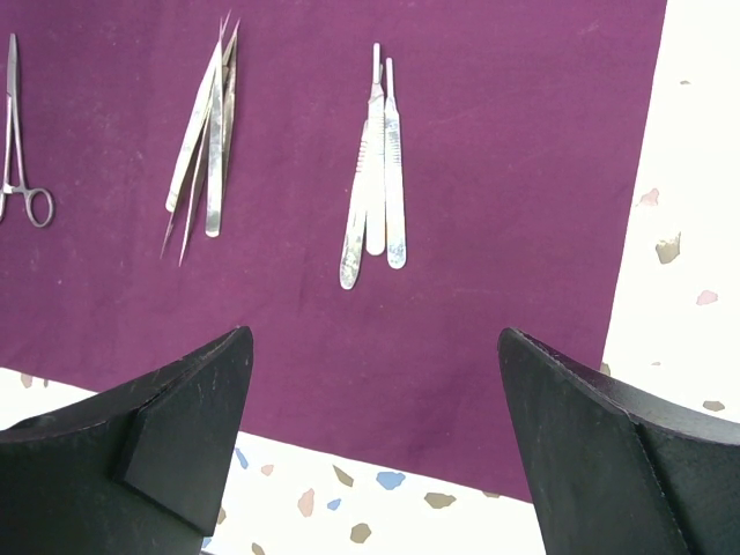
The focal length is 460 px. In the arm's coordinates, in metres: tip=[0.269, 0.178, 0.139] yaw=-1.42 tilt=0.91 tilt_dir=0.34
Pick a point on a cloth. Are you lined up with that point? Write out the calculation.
Cloth: at (523, 95)
Going straight down, the gripper lands at: (428, 316)
Error right in the image ≈ 0.055 m
Error up in the image ≈ 0.125 m
Image right, in the arm's axes = (cos(yaw), sin(yaw)) = (cos(-1.42), sin(-1.42)) = (0.150, -0.989)
Image up, in the arm's axes = (-sin(yaw), cos(yaw)) = (0.989, 0.150)
Move = error right * image right + error up * image up = 0.055 * (0.150, -0.989) + 0.125 * (0.989, 0.150) = (0.132, -0.036) m
Target = tip + move = (0.269, 0.178) + (0.132, -0.036) = (0.401, 0.142) m
Length of the move = sqrt(0.132^2 + (-0.036)^2) = 0.137 m
Lined up (within 0.02 m)? 0.137 >= 0.02, so no
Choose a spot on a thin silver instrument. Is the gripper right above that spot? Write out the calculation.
Thin silver instrument: at (394, 168)
Going straight down, the gripper lands at: (428, 316)
Error right in the image ≈ -0.019 m
Error up in the image ≈ 0.089 m
Image right, in the arm's axes = (cos(yaw), sin(yaw)) = (cos(-1.42), sin(-1.42)) = (0.150, -0.989)
Image up, in the arm's axes = (-sin(yaw), cos(yaw)) = (0.989, 0.150)
Move = error right * image right + error up * image up = -0.019 * (0.150, -0.989) + 0.089 * (0.989, 0.150) = (0.085, 0.032) m
Target = tip + move = (0.269, 0.178) + (0.085, 0.032) = (0.354, 0.210) m
Length of the move = sqrt(0.085^2 + 0.032^2) = 0.091 m
Lined up (within 0.02 m)? 0.091 >= 0.02, so no
